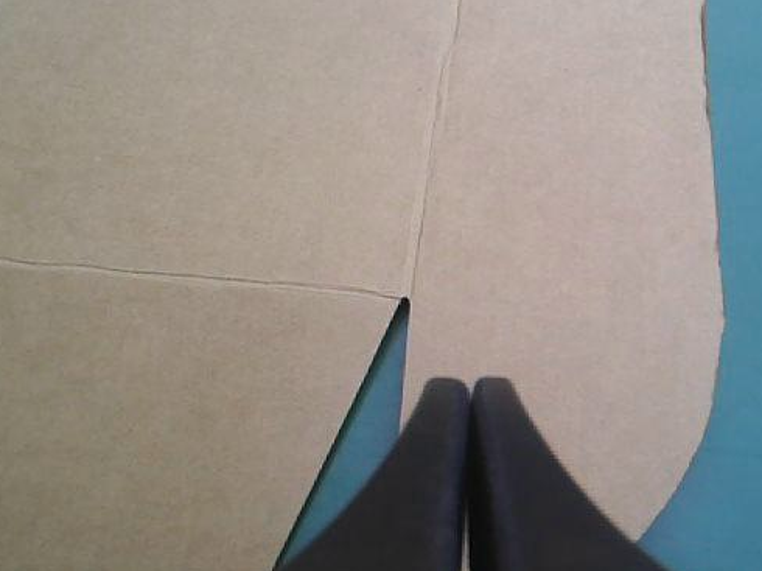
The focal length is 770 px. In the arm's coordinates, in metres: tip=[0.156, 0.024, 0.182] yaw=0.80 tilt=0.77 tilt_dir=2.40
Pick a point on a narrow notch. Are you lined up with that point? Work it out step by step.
Narrow notch: at (374, 378)
Going straight down, the gripper lands at: (471, 492)
Gap right in the image ≈ -0.030 m
Gap up in the image ≈ 0.032 m
Image right, in the arm's axes = (cos(yaw), sin(yaw)) = (cos(0.80), sin(0.80)) = (0.697, 0.717)
Image up, in the arm's axes = (-sin(yaw), cos(yaw)) = (-0.717, 0.697)
Move = gap right * image right + gap up * image up = -0.030 * (0.697, 0.717) + 0.032 * (-0.717, 0.697) = (-0.044, 0.001) m
Goal = tip + move = (0.156, 0.024) + (-0.044, 0.001) = (0.112, 0.025) m
Length of the move = sqrt((-0.044)^2 + 0.001^2) = 0.044 m
Lined up (within 0.02 m)? 0.044 >= 0.02, so no
